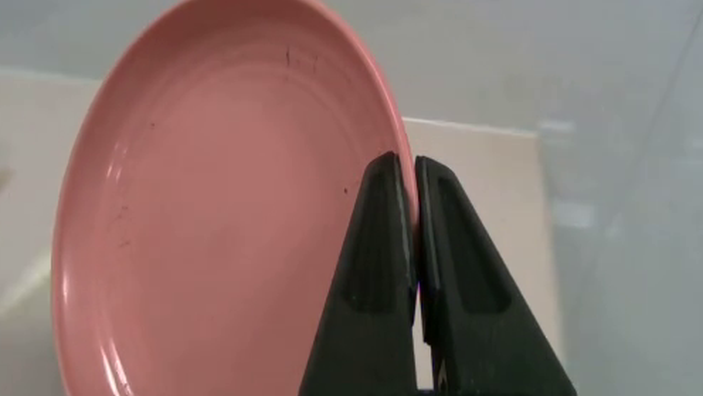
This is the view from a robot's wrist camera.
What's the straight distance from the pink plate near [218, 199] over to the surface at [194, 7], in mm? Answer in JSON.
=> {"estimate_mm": 68}
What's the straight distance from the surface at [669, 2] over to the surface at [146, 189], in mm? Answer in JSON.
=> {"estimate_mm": 644}
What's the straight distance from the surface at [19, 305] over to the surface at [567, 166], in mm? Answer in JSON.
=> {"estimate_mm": 751}
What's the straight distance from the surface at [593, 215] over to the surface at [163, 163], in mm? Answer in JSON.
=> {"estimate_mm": 755}
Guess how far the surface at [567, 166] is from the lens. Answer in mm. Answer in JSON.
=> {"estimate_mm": 725}
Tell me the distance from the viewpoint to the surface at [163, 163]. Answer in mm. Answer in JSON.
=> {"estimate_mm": 182}
